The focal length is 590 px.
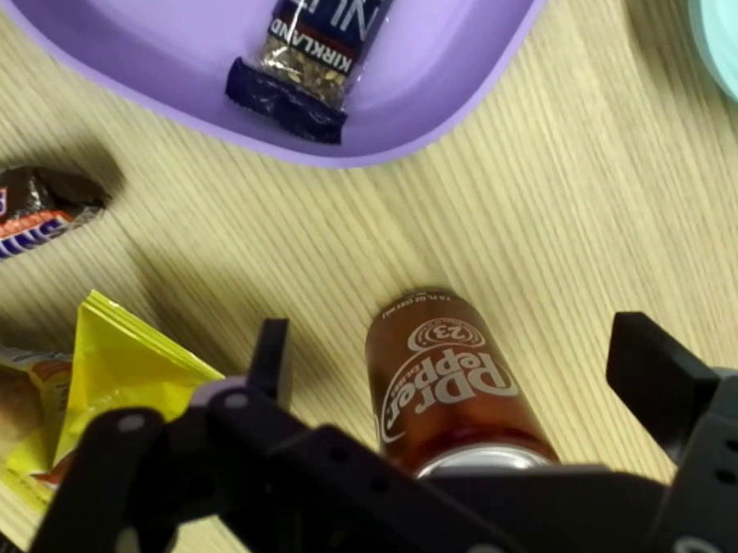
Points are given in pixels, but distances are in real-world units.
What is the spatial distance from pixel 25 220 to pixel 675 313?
27.7 cm

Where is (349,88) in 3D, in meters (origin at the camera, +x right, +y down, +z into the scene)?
(-0.007, -0.069, 0.216)

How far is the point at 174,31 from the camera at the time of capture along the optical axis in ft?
0.697

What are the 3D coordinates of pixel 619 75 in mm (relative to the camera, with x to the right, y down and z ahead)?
(96, -78, 234)

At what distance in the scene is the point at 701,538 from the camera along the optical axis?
2.86 inches

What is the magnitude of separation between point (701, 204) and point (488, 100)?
0.104 m

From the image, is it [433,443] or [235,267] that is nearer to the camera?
[433,443]

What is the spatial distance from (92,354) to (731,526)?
0.201 m

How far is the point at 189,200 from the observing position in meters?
0.241

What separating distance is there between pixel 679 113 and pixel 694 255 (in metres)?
0.065

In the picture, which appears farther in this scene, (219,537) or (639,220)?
(219,537)

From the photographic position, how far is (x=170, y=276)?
0.832ft

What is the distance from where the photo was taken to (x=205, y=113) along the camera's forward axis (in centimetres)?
20.3

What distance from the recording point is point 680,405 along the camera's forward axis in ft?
0.420

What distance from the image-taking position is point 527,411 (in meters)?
0.195

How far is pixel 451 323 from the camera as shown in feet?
0.767

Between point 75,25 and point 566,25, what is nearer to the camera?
point 75,25

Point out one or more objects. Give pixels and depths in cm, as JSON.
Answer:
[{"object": "upright Dr Pepper can", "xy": [451, 400], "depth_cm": 18.9}]
